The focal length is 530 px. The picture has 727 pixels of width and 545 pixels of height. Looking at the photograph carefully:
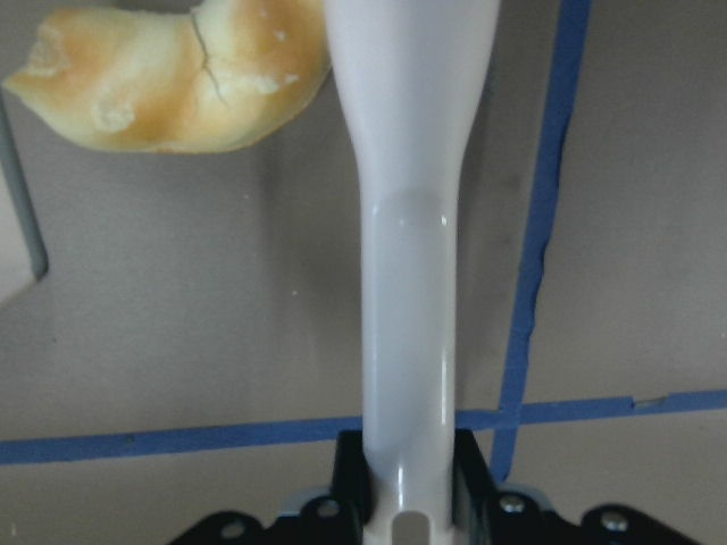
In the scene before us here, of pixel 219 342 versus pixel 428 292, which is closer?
pixel 428 292

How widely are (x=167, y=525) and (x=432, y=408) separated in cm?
12.5

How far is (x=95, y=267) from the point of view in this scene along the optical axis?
159mm

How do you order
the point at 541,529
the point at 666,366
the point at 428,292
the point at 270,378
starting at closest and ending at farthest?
the point at 541,529, the point at 428,292, the point at 270,378, the point at 666,366

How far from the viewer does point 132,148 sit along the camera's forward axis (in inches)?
5.50

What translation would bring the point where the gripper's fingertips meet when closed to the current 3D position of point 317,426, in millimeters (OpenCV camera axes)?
(-30, -2, 33)

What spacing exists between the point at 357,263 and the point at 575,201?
7.8 centimetres

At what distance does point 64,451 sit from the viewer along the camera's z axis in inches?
7.05

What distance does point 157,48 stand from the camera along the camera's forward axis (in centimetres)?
13.0

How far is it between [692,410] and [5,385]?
0.862 feet

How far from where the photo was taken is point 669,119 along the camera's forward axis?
0.176 meters

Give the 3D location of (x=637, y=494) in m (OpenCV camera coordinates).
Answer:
(0.121, 0.102, 0.237)

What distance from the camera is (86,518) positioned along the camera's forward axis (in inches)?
7.46

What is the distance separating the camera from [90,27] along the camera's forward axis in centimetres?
12.9

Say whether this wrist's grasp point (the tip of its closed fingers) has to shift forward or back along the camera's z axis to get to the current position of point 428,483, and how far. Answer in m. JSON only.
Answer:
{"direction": "back", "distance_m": 0.021}

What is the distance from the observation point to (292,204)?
163 millimetres

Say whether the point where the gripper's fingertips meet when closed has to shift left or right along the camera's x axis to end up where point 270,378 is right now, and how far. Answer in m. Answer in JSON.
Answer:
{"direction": "left", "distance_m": 0.045}

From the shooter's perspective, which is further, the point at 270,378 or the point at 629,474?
the point at 629,474

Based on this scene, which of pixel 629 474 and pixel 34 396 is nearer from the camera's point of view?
pixel 34 396

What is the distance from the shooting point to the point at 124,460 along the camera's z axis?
0.603 ft

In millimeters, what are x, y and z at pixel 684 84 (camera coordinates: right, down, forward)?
(104, -61, 173)

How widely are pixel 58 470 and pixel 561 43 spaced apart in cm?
21.8

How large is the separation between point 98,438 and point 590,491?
0.657ft

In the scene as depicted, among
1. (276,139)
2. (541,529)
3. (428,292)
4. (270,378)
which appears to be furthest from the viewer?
(270,378)

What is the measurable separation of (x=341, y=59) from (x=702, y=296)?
0.551 feet

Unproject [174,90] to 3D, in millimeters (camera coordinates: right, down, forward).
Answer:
(-49, -45, 132)

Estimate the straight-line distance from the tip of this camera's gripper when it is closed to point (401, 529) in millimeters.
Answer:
21
